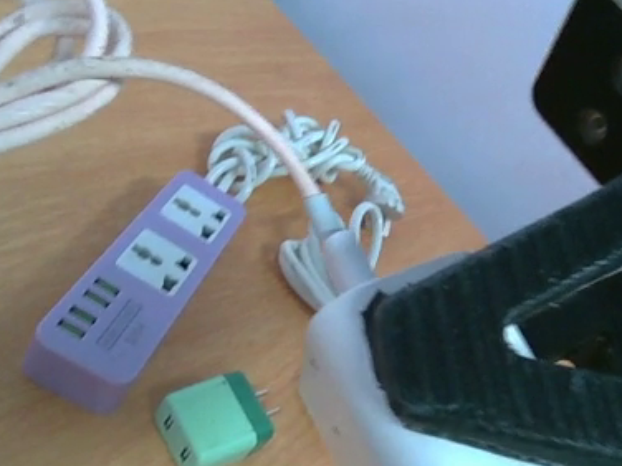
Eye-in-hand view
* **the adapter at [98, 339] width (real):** 4.9 centimetres
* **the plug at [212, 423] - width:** 4.9 centimetres
